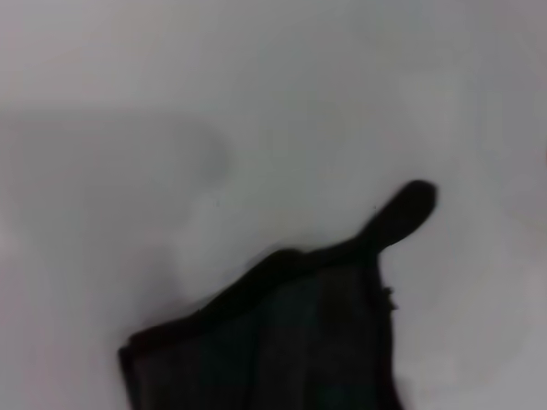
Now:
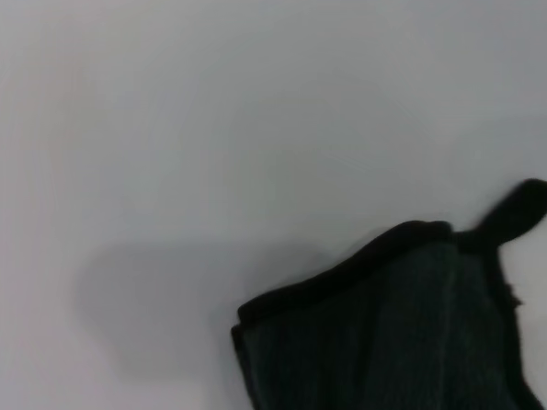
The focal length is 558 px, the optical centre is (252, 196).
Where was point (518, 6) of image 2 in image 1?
out of view
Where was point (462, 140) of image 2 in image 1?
out of view
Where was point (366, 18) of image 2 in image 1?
out of view
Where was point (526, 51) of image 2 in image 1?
out of view
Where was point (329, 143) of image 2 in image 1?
out of view
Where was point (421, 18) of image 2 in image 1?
out of view
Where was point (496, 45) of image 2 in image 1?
out of view
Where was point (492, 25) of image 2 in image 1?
out of view
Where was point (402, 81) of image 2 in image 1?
out of view
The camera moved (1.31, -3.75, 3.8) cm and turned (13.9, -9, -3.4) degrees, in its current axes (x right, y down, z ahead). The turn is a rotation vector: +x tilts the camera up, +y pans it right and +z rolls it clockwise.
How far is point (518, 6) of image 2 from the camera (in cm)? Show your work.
Match in image 1: out of view, so can't triangulate
Depth ≈ 29.9 cm
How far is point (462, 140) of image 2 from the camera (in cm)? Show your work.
Match in image 1: out of view, so can't triangulate
Depth ≈ 26.4 cm
